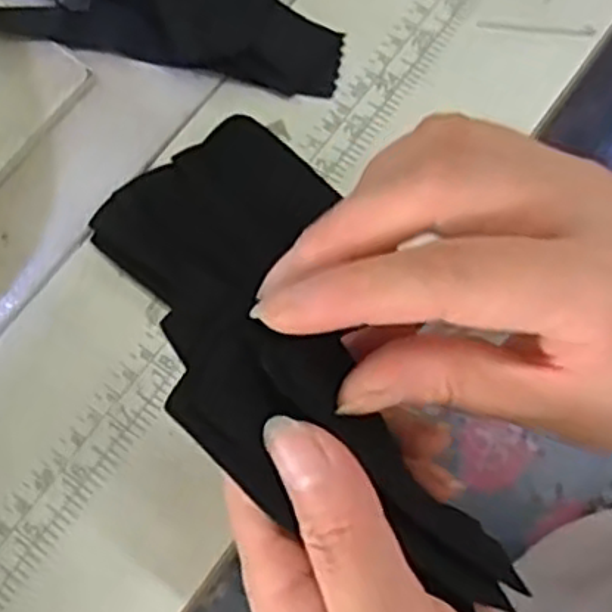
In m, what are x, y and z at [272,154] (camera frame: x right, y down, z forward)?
(-0.014, -0.059, 0.333)

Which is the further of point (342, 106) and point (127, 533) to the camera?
point (342, 106)

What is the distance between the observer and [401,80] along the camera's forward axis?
36.1 cm

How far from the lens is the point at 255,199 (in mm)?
325

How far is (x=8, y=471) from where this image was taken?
29.0 centimetres

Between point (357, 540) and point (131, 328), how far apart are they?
141 mm

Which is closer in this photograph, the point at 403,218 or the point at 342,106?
the point at 403,218

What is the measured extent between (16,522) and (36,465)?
0.021 m

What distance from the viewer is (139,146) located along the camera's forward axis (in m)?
0.339

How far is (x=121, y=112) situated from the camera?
1.118 ft

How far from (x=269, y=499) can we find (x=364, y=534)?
0.083 feet

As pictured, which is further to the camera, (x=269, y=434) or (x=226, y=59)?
(x=226, y=59)

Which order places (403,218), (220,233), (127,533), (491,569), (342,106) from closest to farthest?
(403,218) < (491,569) < (127,533) < (220,233) < (342,106)

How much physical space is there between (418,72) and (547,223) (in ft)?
0.567

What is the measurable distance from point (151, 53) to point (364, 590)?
23.5 cm

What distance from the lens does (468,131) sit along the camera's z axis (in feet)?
0.735

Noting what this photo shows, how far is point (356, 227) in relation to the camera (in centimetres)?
21.1

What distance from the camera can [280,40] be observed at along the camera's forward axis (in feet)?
1.171

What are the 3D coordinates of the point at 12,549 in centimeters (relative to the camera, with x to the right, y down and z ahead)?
(-10.1, 8.4, 28.0)

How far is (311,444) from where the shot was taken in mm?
210

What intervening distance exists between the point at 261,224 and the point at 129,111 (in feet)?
0.251

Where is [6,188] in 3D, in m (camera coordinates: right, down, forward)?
(-0.115, -0.045, 0.316)

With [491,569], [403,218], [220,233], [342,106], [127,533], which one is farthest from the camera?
[342,106]
